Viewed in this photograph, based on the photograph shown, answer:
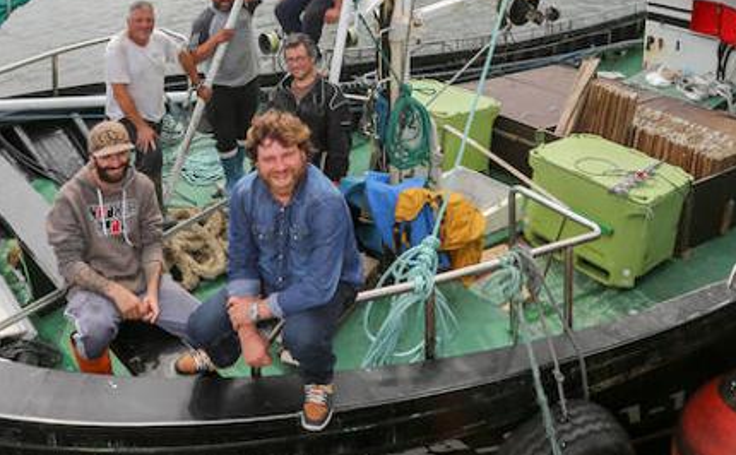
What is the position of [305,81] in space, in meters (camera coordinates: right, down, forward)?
(-0.35, -0.82, 5.40)

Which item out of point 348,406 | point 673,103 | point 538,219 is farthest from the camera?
point 673,103

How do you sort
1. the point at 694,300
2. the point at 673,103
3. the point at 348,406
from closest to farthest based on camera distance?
the point at 348,406 < the point at 694,300 < the point at 673,103

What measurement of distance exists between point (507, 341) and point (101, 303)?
216 centimetres

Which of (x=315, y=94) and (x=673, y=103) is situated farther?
(x=673, y=103)

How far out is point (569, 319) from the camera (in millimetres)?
4857

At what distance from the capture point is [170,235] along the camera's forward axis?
514 centimetres

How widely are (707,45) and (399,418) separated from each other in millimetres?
5285

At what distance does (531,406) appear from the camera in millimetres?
4703

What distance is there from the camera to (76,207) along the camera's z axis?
4475mm

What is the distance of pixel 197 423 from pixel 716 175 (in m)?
3.69

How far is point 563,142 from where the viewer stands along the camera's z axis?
6181 mm

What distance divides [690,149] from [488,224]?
4.78 feet

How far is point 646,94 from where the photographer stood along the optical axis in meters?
7.55

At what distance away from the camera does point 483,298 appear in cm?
573

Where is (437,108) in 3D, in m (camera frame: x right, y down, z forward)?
(0.50, -0.86, 6.93)

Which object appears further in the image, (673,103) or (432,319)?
(673,103)

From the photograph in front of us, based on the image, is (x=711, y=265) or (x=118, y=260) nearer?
(x=118, y=260)

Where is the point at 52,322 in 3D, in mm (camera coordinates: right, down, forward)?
(-1810, 543, 5654)

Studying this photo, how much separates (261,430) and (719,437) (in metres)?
2.44

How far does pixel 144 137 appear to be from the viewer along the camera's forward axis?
5.90 metres

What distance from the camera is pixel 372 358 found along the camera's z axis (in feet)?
15.9

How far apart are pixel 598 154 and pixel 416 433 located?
2.40 meters
